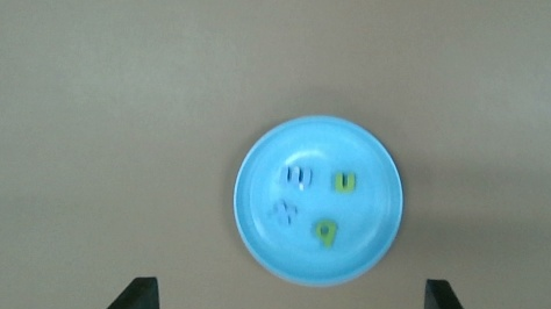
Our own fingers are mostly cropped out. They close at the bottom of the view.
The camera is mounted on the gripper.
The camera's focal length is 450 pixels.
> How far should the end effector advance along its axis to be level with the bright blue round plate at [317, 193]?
Depth-wise, along the approach, the bright blue round plate at [317, 193] lies in front of the fingers by 38.6 centimetres.
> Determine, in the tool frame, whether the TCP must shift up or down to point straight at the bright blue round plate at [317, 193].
To aim directly at the bright blue round plate at [317, 193], the end effector must shift, in its own frame, down.
